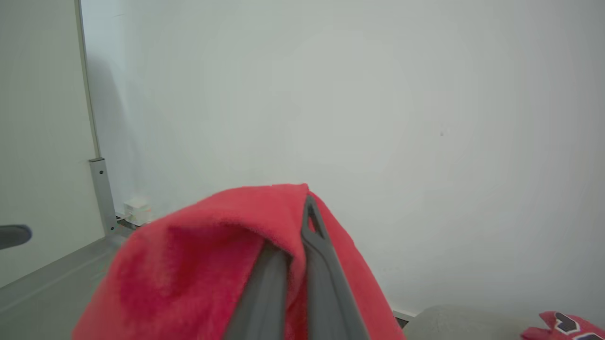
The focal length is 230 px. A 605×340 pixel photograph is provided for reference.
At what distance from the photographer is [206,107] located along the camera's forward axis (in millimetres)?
716

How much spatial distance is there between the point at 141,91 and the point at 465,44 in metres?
0.956

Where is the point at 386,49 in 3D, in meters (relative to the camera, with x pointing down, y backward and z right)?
(-0.311, -0.509, 0.190)

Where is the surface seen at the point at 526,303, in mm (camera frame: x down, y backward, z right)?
(304, -563, 589)

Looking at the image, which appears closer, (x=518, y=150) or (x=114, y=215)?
(x=518, y=150)

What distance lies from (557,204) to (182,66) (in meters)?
1.047

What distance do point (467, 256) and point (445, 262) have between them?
2.15 inches

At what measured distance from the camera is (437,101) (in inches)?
19.88

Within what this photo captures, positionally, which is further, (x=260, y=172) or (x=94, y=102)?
(x=94, y=102)

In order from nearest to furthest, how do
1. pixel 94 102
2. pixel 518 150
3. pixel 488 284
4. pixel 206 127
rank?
pixel 518 150 → pixel 488 284 → pixel 206 127 → pixel 94 102

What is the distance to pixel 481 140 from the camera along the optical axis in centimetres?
49.6

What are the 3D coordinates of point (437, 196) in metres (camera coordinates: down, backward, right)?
(0.021, -0.563, 0.336)

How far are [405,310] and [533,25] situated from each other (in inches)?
29.85

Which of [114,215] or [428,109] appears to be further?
[114,215]

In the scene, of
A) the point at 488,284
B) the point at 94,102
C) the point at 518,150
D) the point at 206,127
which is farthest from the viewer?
the point at 94,102

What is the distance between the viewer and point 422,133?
535mm

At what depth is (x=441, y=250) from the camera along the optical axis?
23.65 inches

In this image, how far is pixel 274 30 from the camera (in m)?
0.578

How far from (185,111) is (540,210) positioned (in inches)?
39.47

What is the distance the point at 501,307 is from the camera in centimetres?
58.9

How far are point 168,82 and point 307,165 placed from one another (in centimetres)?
53.5

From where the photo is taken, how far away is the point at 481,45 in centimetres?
44.6

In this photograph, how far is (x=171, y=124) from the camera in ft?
2.575
